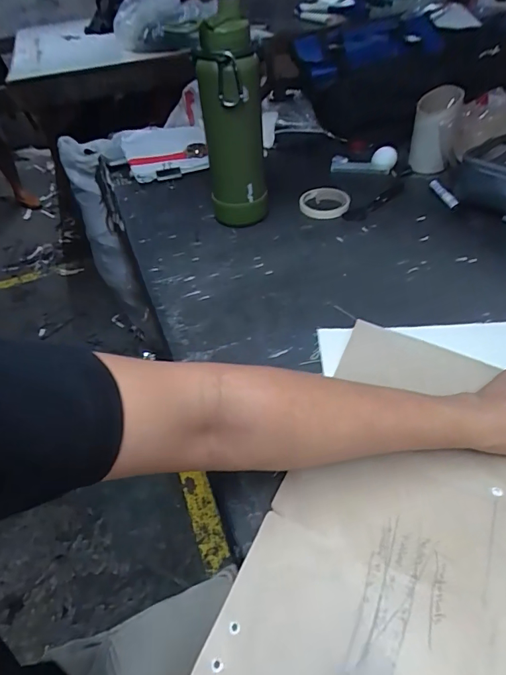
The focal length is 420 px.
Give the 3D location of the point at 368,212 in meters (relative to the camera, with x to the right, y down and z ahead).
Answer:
(0.201, -0.217, 0.733)

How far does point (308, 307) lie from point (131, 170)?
62.3 centimetres

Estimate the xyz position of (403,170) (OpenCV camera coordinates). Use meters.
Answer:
(0.304, -0.336, 0.852)

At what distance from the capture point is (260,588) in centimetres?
32.3

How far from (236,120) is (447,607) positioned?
66.7 centimetres

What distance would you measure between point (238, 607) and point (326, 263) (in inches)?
18.04

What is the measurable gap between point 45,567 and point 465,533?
1.273 meters

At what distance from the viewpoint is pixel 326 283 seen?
59.2 centimetres

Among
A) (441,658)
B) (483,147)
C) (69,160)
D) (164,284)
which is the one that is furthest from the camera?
(69,160)

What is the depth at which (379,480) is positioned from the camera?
368 mm

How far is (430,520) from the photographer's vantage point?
0.350 meters

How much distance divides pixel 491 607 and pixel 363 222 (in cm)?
55.8

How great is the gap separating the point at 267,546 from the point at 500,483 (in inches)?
8.21

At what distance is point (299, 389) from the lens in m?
0.305

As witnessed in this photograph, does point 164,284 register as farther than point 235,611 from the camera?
Yes

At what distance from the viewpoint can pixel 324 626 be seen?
0.998 feet

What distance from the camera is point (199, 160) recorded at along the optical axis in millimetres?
950

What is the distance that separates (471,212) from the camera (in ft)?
2.423

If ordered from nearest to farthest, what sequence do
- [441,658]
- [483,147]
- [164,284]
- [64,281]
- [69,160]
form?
[441,658] → [164,284] → [483,147] → [69,160] → [64,281]

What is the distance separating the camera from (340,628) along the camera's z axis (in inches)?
11.89

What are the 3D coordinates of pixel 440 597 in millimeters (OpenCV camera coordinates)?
(138, 191, 310)

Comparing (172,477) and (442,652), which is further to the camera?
(172,477)

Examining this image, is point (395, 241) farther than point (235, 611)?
Yes
